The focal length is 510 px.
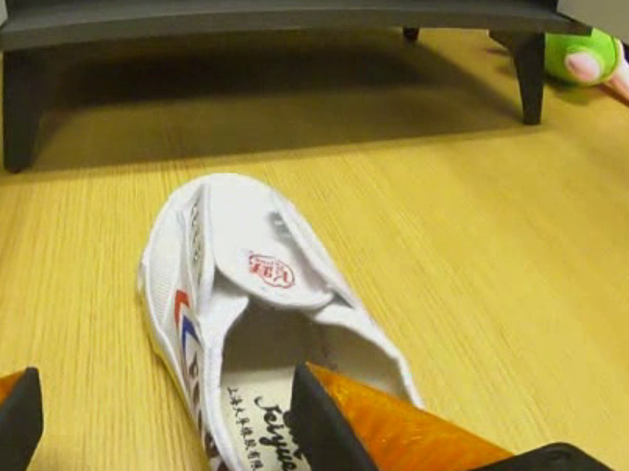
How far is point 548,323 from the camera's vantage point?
0.267 meters

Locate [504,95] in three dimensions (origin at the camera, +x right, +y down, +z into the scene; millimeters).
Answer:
(214, -159, 498)

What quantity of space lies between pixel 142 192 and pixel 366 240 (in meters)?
0.150

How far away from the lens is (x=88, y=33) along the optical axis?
238mm

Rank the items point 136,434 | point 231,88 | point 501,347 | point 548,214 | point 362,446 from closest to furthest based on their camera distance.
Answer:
point 362,446
point 136,434
point 501,347
point 548,214
point 231,88

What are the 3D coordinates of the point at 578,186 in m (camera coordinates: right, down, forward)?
(0.225, -0.036, 0.378)

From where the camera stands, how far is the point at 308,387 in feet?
0.485

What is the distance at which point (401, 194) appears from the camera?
1.129ft

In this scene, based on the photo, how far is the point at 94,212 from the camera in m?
0.295

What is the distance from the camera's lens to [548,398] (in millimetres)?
228

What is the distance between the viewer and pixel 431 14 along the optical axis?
30.3 centimetres

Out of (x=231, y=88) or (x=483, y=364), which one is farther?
(x=231, y=88)

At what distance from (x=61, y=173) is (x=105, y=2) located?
14.3 centimetres

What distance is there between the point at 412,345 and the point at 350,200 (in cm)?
12.6

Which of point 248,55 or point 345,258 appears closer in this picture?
point 345,258

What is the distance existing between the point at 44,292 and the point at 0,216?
85mm

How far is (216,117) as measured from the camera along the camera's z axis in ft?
1.319

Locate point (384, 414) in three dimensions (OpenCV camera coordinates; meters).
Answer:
(0.022, 0.056, 0.132)

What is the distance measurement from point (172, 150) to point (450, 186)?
210 mm

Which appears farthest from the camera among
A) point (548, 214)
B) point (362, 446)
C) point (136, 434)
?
point (548, 214)

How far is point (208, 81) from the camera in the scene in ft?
1.484

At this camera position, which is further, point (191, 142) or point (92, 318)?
point (191, 142)

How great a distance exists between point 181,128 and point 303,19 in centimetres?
15.6
